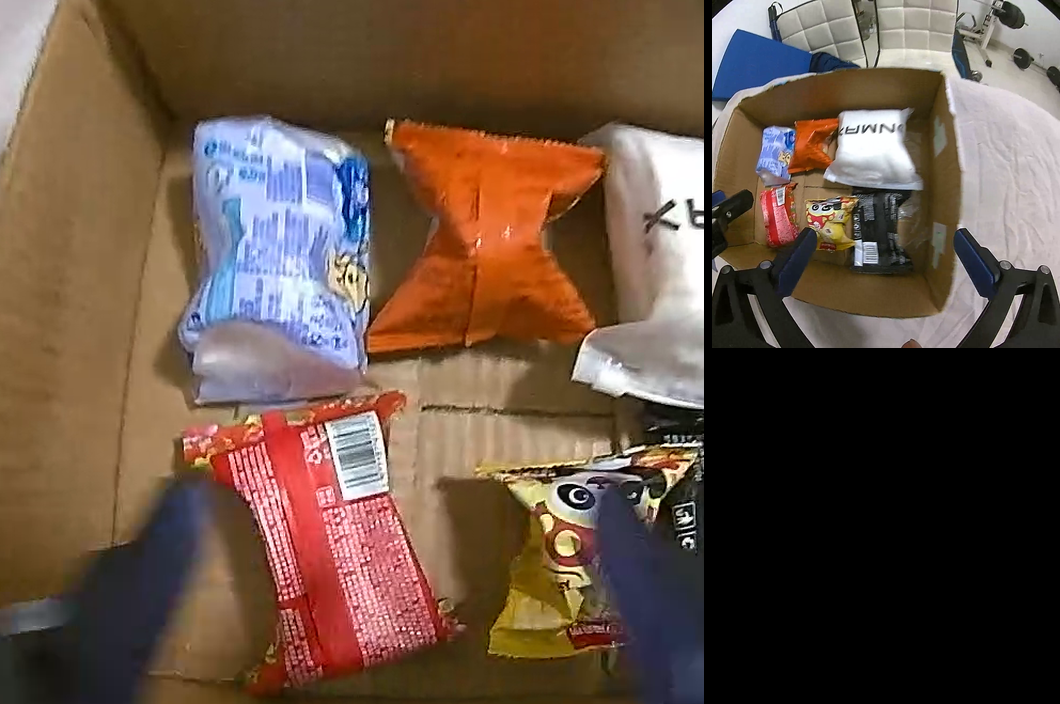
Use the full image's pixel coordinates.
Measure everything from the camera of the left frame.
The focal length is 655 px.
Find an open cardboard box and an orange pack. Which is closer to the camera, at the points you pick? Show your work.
Open cardboard box: pixel (47, 268), depth ≈ 18.5 cm
Orange pack: pixel (485, 236), depth ≈ 21.8 cm
Compare the depths: 18.5 < 21.8
Closer: open cardboard box
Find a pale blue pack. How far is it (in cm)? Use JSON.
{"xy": [277, 258], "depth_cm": 21.6}
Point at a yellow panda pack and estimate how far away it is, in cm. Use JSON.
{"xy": [559, 556], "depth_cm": 19.9}
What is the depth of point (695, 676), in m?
0.071
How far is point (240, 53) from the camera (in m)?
0.228
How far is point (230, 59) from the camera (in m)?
0.231
